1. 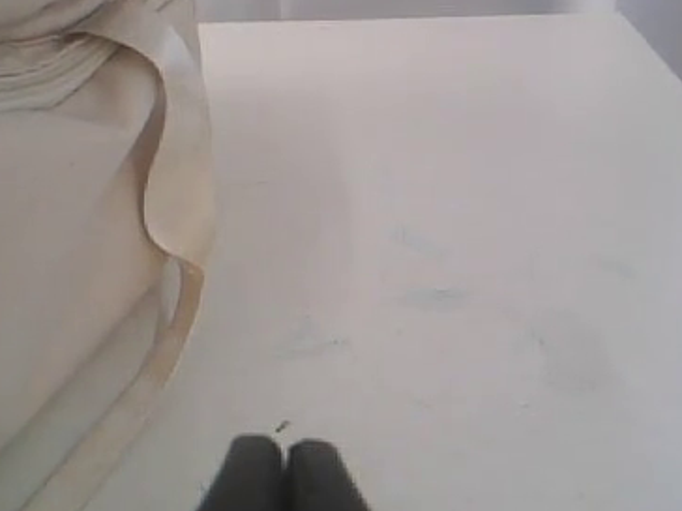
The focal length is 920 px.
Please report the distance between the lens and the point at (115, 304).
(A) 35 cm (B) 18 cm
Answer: (A) 35 cm
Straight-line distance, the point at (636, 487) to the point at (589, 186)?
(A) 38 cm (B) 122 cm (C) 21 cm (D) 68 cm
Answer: (C) 21 cm
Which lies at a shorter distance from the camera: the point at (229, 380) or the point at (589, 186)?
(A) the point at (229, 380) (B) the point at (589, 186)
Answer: (A) the point at (229, 380)
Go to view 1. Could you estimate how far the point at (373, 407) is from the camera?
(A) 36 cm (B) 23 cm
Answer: (A) 36 cm
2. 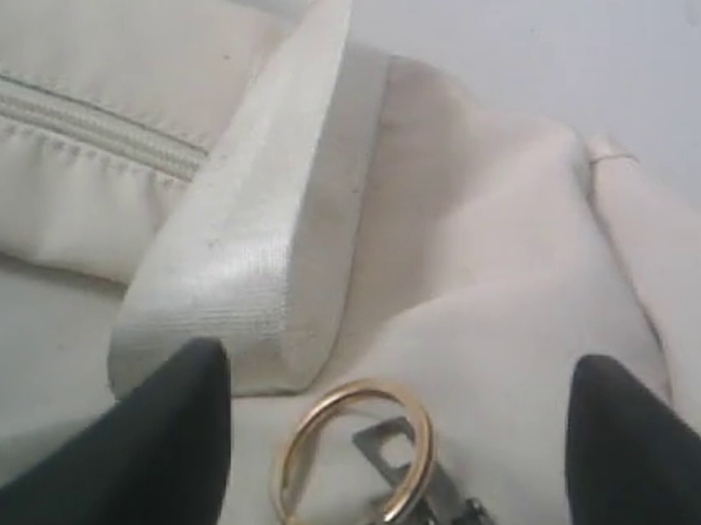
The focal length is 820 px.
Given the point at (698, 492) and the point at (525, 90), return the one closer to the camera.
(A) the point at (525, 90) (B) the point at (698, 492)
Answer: (B) the point at (698, 492)
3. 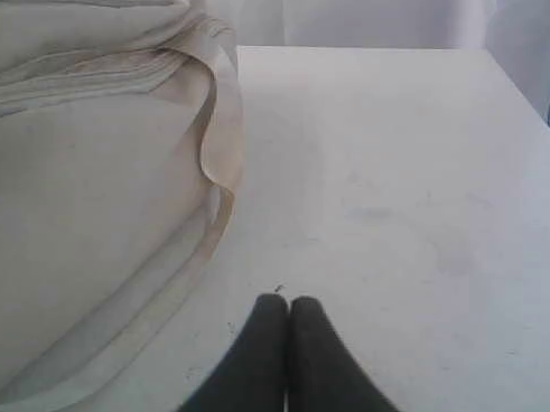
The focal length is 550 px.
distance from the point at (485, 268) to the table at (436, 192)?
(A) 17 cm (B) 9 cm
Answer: (B) 9 cm
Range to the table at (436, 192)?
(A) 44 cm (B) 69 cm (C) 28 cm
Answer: (A) 44 cm
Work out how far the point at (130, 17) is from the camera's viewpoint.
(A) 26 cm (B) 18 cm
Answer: (A) 26 cm
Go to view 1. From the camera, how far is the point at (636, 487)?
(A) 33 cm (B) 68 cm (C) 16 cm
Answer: (A) 33 cm
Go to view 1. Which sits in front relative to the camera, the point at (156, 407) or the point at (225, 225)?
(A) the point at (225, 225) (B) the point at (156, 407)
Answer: (B) the point at (156, 407)
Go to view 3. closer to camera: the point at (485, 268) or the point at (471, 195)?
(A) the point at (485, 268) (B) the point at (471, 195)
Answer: (A) the point at (485, 268)
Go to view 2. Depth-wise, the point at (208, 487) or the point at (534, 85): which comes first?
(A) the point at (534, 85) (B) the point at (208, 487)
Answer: (B) the point at (208, 487)
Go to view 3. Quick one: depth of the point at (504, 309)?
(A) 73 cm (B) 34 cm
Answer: (B) 34 cm
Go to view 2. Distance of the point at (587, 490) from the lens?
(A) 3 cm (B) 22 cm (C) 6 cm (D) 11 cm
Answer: (D) 11 cm
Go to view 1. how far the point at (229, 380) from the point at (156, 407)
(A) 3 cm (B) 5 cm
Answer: (A) 3 cm
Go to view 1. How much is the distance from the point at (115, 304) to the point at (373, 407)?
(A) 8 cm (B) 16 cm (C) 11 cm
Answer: (C) 11 cm
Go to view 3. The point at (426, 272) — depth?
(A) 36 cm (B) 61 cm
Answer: (A) 36 cm
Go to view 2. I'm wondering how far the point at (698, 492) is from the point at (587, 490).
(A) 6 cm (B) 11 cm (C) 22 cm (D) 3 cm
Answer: (D) 3 cm
